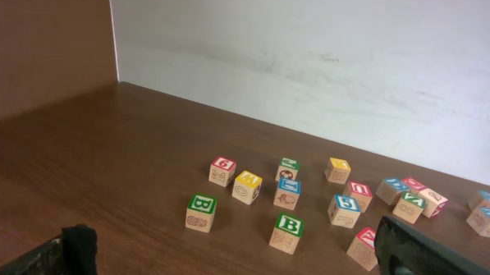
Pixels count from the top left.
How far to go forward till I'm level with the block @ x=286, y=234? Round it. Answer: 15 centimetres
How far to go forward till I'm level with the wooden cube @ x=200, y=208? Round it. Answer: 17 centimetres
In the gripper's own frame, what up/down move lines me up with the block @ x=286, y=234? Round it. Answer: down: 15 centimetres
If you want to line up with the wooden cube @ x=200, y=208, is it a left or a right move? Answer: left
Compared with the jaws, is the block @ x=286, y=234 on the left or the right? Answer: right
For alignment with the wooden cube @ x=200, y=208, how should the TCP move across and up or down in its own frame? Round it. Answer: left: 3 centimetres / down: 13 centimetres
